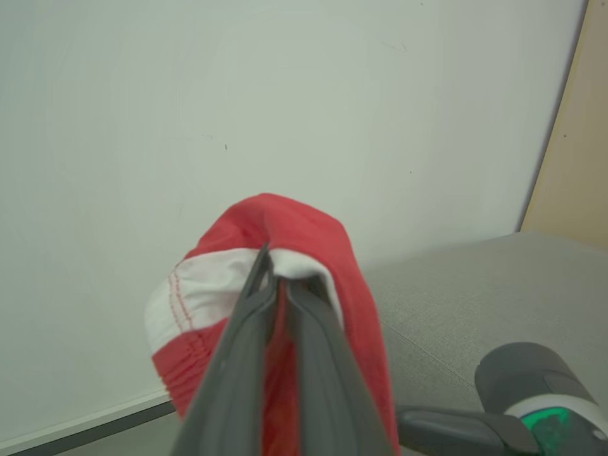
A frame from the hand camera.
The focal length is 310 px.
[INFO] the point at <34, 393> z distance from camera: 48 centimeters.
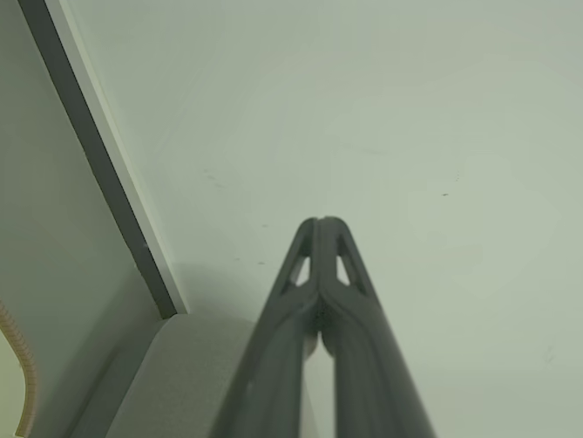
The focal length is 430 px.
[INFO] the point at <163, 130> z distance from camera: 65 centimeters.
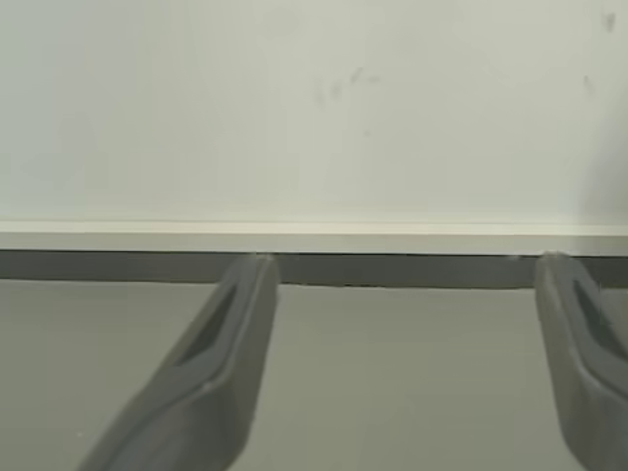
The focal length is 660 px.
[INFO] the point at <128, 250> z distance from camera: 64 centimeters.
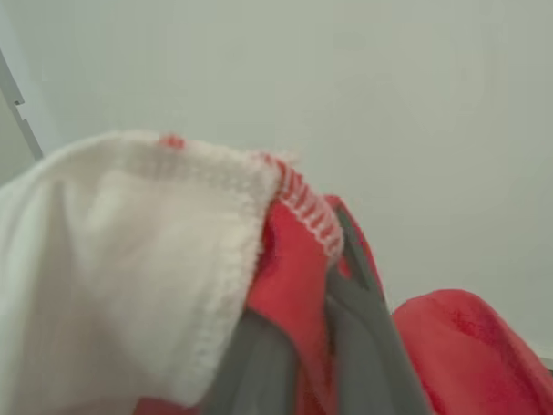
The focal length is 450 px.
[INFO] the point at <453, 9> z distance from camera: 44 centimeters.
